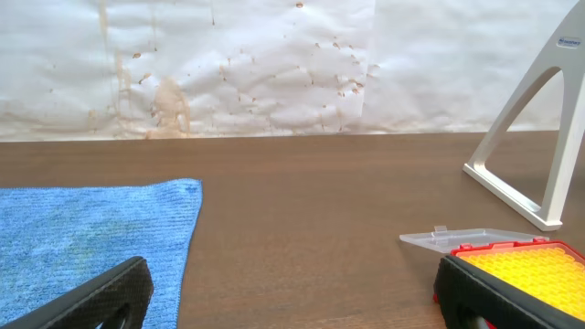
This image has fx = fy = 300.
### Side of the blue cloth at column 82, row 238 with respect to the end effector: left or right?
Left

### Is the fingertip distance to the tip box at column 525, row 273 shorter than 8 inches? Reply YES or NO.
NO

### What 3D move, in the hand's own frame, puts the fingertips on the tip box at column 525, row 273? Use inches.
7.8 inches to the right, then 4.8 inches down, then 5.0 inches forward

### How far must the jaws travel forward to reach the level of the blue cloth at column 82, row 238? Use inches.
6.9 inches

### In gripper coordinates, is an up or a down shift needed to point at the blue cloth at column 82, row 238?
Down

